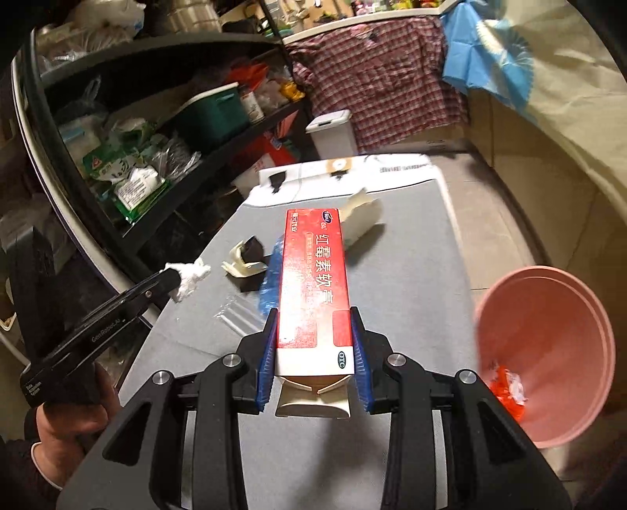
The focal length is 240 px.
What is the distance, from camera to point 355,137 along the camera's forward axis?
114.4 cm

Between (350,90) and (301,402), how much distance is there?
1272 millimetres

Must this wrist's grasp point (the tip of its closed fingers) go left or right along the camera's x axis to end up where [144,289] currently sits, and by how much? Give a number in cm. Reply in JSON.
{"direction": "left", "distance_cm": 13.7}

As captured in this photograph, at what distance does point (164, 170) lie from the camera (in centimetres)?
44.7

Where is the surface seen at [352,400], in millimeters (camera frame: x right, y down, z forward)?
(36, 131, 190)

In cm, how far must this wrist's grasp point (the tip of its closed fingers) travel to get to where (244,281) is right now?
25.7

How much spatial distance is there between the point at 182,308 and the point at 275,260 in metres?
0.193

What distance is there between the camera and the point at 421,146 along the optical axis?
1.124 meters

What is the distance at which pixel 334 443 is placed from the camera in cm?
16.3

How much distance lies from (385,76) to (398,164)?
0.803m

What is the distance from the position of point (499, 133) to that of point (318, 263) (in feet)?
2.958

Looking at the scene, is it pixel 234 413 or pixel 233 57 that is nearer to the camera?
pixel 234 413

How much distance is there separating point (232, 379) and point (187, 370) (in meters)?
0.266

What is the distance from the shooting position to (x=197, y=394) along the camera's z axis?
0.213ft

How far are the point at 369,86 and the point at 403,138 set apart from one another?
0.322 m

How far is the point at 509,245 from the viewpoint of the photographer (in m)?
0.579

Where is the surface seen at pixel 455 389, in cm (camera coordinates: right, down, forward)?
(4.7, 4.4, 6.1)

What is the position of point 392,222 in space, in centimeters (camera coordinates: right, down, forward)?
(11.9, -5.3, 34.8)

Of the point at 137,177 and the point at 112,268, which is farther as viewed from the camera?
the point at 137,177

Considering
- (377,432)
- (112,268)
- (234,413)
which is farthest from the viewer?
(112,268)

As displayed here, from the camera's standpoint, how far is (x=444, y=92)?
811 millimetres

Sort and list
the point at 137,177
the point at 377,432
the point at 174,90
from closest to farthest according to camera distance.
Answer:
the point at 377,432 → the point at 137,177 → the point at 174,90

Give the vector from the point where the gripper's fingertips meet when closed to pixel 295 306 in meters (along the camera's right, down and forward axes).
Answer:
(-0.010, -0.014, -0.018)

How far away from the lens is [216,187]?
714 millimetres

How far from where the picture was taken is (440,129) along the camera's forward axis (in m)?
0.993

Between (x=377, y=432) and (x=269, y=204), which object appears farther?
(x=269, y=204)

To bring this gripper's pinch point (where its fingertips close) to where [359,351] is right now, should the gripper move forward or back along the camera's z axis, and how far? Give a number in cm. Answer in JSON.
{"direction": "back", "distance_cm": 4.2}
